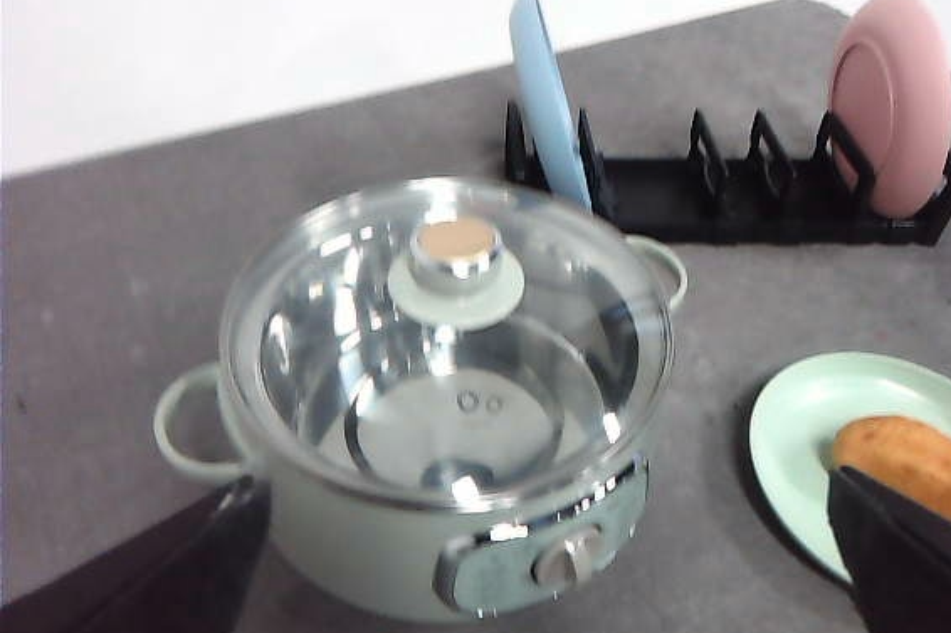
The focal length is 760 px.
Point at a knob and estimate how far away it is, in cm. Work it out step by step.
Position in the image: (565, 564)
Endpoints: (534, 579), (600, 546)
Size in pixels = √((600 - 534)² + (579 - 546)²) = 74 px
Real size ≈ 3.8 cm
Depth = focal length × real size / size in pixels = 760 × 3.8 / 74 = 39.0 cm
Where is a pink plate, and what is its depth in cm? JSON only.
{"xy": [891, 91], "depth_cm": 62.6}
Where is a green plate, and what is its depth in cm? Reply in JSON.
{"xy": [827, 392], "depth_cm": 58.2}
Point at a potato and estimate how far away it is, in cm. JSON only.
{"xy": [898, 450], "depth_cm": 49.1}
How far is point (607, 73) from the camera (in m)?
0.935
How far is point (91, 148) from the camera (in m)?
0.724
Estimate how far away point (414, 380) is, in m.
0.514
